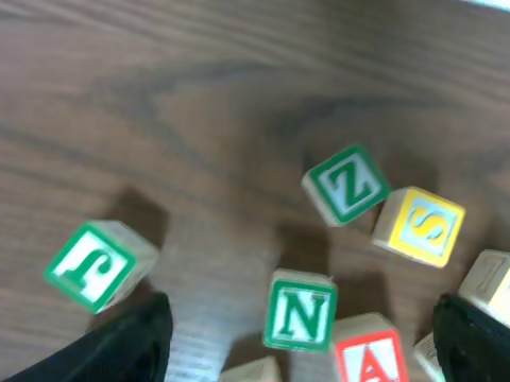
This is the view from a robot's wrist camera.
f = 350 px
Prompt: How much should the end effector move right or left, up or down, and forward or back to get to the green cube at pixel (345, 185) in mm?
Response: right 22, then up 4, then forward 76

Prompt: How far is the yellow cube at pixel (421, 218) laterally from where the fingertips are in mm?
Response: right 58

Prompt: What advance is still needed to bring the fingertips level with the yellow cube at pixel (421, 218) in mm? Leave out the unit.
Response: 70

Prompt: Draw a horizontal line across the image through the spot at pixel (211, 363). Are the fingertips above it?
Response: yes

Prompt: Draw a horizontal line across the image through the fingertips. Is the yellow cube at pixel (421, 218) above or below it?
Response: above

